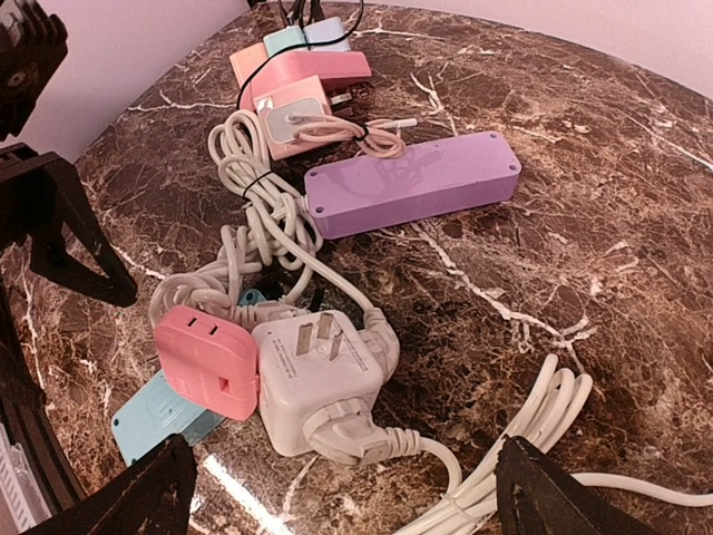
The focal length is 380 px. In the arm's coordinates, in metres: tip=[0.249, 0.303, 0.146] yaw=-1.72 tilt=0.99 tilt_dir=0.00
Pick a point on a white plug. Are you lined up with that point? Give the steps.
White plug: pixel (351, 428)
Spot straight below the gripper: (400, 465)
Offset right in the picture ≈ -0.016 m
Offset up in the picture ≈ 0.017 m
Picture right, in the arm's axes = (cos(yaw), sin(yaw)) = (cos(-1.72), sin(-1.72)) = (-0.149, -0.989)
Picture up, in the arm's axes = (-sin(yaw), cos(yaw)) = (0.989, -0.149)
Move = offset right * picture right + offset up * picture up = -0.016 * (-0.149, -0.989) + 0.017 * (0.989, -0.149) = (0.019, 0.013) m
Target = tip + move = (0.249, 0.303) + (0.019, 0.013) = (0.268, 0.316) m
Length of the move = sqrt(0.019^2 + 0.013^2) = 0.023 m
Lined up (within 0.02 m)? 0.023 >= 0.02, so no
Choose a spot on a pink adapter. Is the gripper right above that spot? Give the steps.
Pink adapter: pixel (208, 362)
Spot straight below the gripper: (400, 465)
Offset right in the picture ≈ -0.082 m
Offset up in the picture ≈ 0.046 m
Picture right, in the arm's axes = (cos(yaw), sin(yaw)) = (cos(-1.72), sin(-1.72)) = (-0.149, -0.989)
Picture up, in the arm's axes = (-sin(yaw), cos(yaw)) = (0.989, -0.149)
Move = offset right * picture right + offset up * picture up = -0.082 * (-0.149, -0.989) + 0.046 * (0.989, -0.149) = (0.058, 0.074) m
Target = tip + move = (0.249, 0.303) + (0.058, 0.074) = (0.307, 0.377) m
Length of the move = sqrt(0.058^2 + 0.074^2) = 0.094 m
Lined up (within 0.02 m)? 0.094 >= 0.02, so no
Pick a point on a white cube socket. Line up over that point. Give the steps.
White cube socket: pixel (318, 373)
Spot straight below the gripper: (400, 465)
Offset right in the picture ≈ -0.030 m
Offset up in the picture ≈ 0.043 m
Picture right, in the arm's axes = (cos(yaw), sin(yaw)) = (cos(-1.72), sin(-1.72)) = (-0.149, -0.989)
Picture up, in the arm's axes = (-sin(yaw), cos(yaw)) = (0.989, -0.149)
Move = offset right * picture right + offset up * picture up = -0.030 * (-0.149, -0.989) + 0.043 * (0.989, -0.149) = (0.047, 0.023) m
Target = tip + move = (0.249, 0.303) + (0.047, 0.023) = (0.296, 0.326) m
Length of the move = sqrt(0.047^2 + 0.023^2) = 0.052 m
Lined up already (within 0.02 m)? 0.052 >= 0.02, so no
